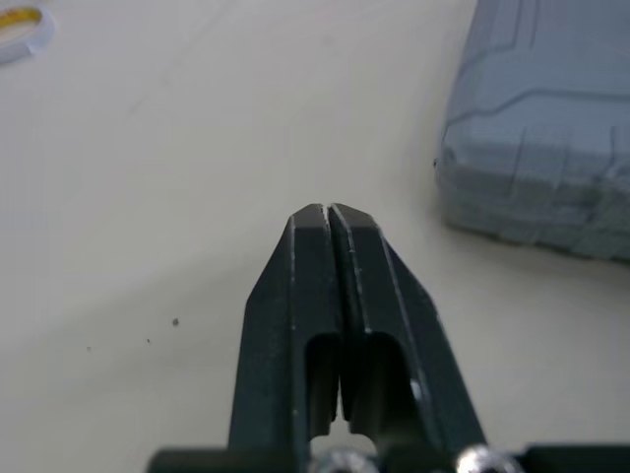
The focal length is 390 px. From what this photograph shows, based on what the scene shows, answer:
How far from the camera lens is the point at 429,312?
6.3 centimetres

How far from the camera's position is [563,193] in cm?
13.0

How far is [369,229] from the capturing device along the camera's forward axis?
74 mm

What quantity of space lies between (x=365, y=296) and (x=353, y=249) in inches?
0.40

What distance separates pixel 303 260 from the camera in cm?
6.8

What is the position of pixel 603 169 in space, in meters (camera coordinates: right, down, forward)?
(0.091, -0.021, 0.120)

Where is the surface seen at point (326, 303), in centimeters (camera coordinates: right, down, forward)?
(0.2, 1.1, 6.1)

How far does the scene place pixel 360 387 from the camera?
0.063 meters

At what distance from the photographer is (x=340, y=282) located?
0.068 m

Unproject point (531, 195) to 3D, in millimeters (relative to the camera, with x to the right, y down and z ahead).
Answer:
(76, -14, 135)

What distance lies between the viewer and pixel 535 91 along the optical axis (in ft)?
0.464

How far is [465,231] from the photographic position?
0.177 m

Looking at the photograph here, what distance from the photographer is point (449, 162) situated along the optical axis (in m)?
0.142
